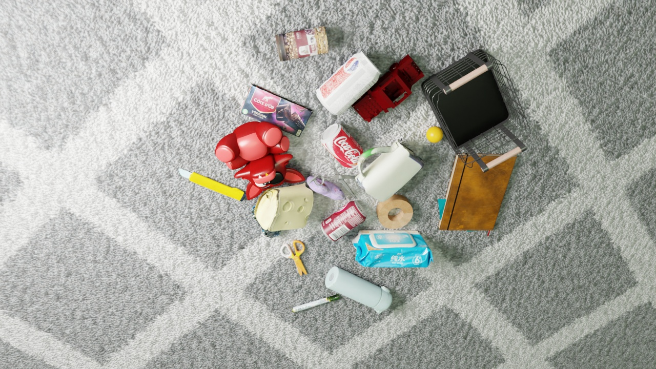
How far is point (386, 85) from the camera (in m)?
1.03
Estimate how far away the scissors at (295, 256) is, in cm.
131.1
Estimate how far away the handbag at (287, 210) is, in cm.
114.9
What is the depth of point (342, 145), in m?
1.09
